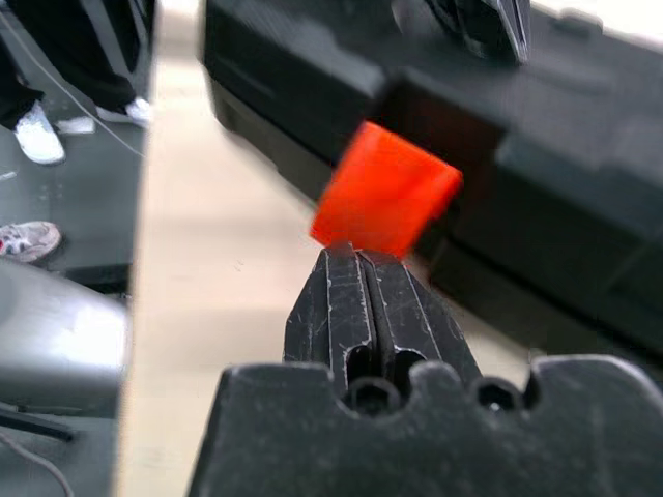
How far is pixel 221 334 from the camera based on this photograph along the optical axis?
0.413 feet

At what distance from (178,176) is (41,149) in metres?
1.284

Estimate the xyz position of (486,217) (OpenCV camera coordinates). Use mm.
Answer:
(42, -7, 108)

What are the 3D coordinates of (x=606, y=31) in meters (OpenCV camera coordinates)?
(0.106, -0.081, 0.154)

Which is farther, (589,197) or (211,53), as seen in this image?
(211,53)

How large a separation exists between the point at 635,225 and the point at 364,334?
0.070 meters

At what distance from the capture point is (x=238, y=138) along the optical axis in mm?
195

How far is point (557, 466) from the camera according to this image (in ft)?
0.140

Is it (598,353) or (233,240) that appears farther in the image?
(233,240)

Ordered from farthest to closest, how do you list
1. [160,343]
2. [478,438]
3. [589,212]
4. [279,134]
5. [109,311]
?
[109,311] > [279,134] > [160,343] > [589,212] > [478,438]

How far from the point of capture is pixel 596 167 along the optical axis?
0.317 feet

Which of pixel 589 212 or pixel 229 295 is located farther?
pixel 229 295

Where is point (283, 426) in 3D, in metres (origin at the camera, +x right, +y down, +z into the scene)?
(-0.005, 0.021, 0.048)

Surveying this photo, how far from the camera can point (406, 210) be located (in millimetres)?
109

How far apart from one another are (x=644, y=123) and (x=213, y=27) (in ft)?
0.466

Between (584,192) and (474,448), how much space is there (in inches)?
2.93

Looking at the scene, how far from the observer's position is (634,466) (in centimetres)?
4.3

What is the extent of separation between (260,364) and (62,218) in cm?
124.5

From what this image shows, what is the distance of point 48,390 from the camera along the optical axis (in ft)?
0.930

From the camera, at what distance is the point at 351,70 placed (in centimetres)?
11.9

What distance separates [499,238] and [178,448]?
3.94 inches

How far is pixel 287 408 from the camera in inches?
1.99

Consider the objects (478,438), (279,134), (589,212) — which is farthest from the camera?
(279,134)
